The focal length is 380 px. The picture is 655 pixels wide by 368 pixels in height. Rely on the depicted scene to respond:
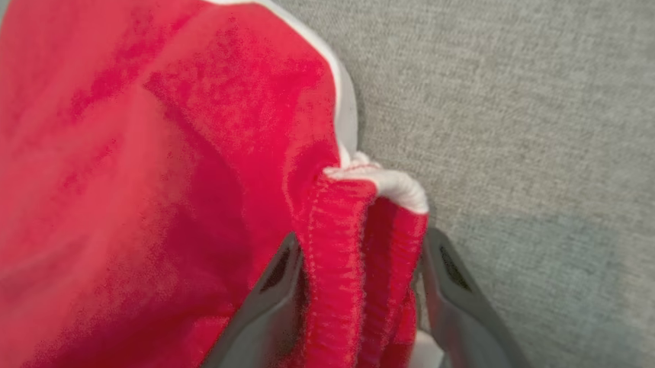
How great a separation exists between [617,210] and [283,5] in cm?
12.0

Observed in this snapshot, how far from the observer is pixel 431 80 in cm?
11.0

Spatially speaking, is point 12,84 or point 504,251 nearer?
point 504,251

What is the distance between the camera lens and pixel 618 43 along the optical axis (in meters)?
0.10

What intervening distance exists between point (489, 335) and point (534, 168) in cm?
4.8

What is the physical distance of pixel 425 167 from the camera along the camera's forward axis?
10.5 centimetres

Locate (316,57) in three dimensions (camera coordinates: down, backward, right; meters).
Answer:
(-0.037, -0.115, -0.003)

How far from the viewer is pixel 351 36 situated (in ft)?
0.40

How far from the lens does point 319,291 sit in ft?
0.28

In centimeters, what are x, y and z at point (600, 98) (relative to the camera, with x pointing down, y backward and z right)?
(-2.2, -9.3, 7.0)

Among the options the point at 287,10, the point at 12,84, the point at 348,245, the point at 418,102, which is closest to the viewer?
the point at 348,245

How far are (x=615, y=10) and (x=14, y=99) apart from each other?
0.723 feet

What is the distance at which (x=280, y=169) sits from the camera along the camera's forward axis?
0.12 meters

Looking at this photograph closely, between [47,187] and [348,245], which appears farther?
[47,187]

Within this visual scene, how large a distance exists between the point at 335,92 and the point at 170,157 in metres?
0.05

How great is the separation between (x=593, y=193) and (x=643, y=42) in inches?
1.66

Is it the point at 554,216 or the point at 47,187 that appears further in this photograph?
the point at 47,187

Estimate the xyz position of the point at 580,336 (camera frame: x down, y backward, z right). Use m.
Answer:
(0.037, -0.084, 0.061)

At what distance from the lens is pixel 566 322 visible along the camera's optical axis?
3.37 inches

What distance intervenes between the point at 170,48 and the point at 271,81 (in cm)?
3.9

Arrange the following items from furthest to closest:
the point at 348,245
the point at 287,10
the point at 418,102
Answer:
the point at 287,10
the point at 418,102
the point at 348,245

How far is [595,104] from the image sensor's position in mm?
93

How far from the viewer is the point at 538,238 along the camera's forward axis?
91 mm
